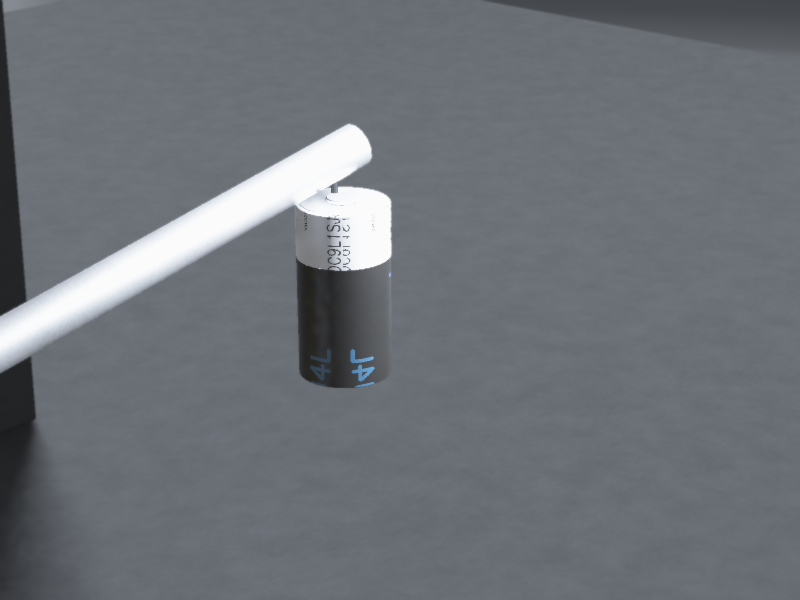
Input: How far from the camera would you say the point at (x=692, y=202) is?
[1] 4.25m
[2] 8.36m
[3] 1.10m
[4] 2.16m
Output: [1]
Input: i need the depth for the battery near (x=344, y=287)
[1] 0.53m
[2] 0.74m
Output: [1]
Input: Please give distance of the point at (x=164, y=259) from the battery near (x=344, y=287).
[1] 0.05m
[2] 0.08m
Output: [1]
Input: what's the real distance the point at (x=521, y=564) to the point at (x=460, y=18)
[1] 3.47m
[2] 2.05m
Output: [1]
